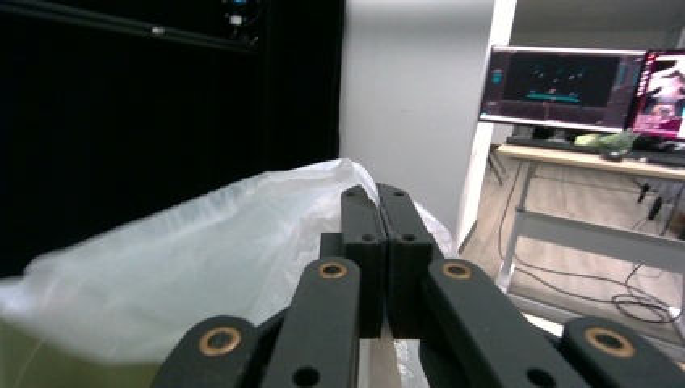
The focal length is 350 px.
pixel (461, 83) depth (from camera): 1.7 metres
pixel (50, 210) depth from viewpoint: 1.0 metres
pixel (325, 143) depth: 1.6 metres
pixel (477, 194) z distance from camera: 2.3 metres
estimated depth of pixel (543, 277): 1.9 metres
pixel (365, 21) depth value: 1.8 metres
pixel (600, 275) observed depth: 1.9 metres
